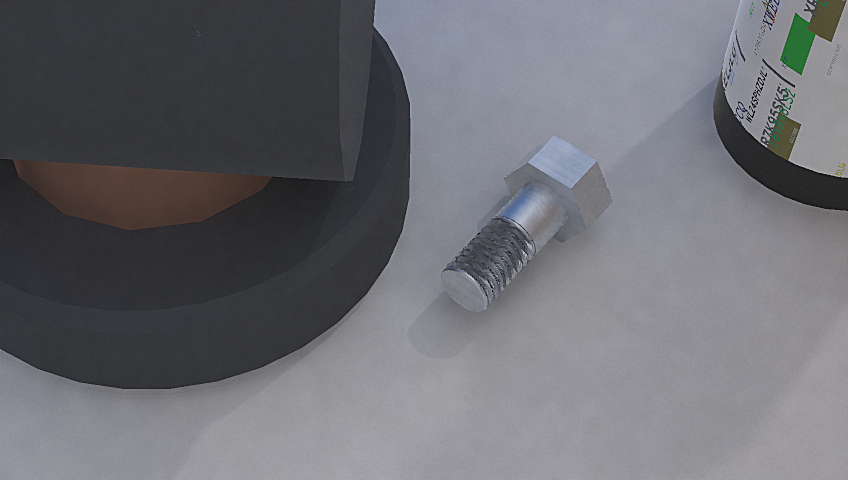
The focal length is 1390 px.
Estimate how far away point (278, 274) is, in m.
0.345
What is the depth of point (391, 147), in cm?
37.0
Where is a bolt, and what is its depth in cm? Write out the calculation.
Location: (534, 215)
Edges: (451, 297), (592, 157)
Apparent size = sqrt((592 - 451)^2 + (297 - 157)^2) = 199 px
Real size: about 5.5 cm
Depth = focal length * real size / apparent size = 1390 * 5.5 / 199 = 38.4 cm
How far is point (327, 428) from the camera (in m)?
0.359
